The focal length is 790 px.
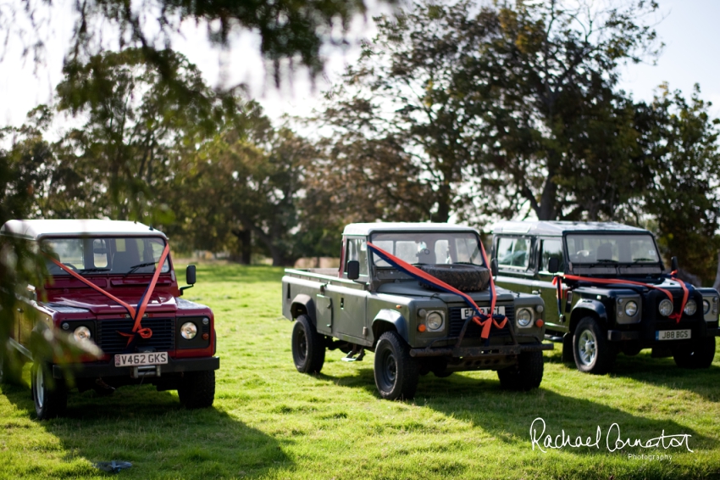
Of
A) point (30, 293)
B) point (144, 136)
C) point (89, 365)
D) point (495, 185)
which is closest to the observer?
point (30, 293)

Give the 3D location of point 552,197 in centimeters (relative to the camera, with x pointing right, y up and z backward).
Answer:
(654, 145, -2684)

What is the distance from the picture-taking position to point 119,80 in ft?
11.9

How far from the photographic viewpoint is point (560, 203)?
2719cm

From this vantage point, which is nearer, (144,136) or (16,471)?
(144,136)

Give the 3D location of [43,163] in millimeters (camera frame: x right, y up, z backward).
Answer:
(-1396, 338, -3490)

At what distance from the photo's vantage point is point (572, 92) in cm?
2584

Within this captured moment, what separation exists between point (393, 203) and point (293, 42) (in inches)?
1082

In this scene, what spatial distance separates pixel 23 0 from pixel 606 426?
6.44m

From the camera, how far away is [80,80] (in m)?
3.54

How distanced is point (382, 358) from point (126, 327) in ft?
9.73

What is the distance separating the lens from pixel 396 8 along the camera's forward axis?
3.76 metres

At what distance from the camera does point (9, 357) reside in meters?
3.08

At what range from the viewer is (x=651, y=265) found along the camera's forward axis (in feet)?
39.8

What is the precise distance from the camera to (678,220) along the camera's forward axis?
24.7 meters

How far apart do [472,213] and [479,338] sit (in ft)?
68.5

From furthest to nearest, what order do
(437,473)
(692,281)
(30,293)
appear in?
1. (692,281)
2. (437,473)
3. (30,293)

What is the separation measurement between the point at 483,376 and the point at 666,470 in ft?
15.0

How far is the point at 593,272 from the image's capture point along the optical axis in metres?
11.8

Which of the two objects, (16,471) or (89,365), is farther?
(89,365)

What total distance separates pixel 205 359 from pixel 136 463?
179 centimetres

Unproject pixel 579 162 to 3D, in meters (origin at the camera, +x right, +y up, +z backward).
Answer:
(7.13, 2.51, -25.66)

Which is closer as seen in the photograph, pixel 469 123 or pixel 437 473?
pixel 437 473
